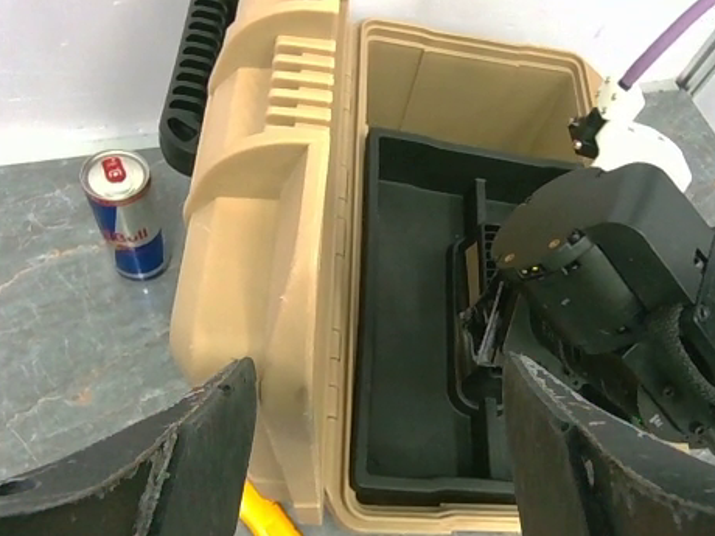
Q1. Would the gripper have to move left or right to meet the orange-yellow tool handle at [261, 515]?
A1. left

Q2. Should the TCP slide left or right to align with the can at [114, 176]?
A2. left

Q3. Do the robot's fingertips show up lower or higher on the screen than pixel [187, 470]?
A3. higher

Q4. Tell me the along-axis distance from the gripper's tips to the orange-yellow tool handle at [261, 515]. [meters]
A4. around 0.101 m

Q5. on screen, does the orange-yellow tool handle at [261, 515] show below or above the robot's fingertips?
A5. below

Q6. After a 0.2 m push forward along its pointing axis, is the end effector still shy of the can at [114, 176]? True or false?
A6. true

